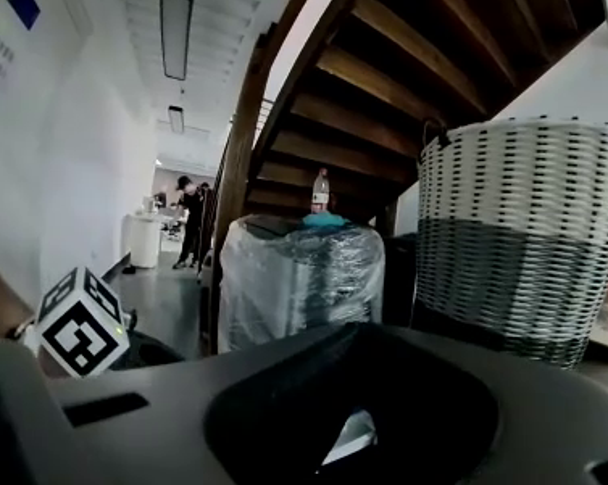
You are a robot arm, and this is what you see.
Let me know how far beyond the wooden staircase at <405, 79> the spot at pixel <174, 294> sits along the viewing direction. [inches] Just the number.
74.7
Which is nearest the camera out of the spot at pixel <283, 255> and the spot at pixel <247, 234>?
spot at pixel <283, 255>
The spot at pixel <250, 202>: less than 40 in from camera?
no
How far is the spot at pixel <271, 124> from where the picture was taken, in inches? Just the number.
48.9
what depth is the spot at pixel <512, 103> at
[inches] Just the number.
42.5
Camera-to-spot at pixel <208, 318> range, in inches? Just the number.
67.8
